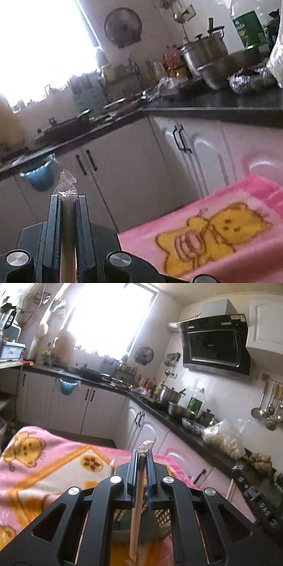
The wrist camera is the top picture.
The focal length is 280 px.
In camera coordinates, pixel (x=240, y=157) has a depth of 72.0 cm.
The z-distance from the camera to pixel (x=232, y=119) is 64.5 cm.
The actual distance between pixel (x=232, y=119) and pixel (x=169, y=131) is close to 66.9 cm.
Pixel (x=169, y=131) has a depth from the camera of 130.7 cm.
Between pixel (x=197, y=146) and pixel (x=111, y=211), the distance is 77.8 cm.
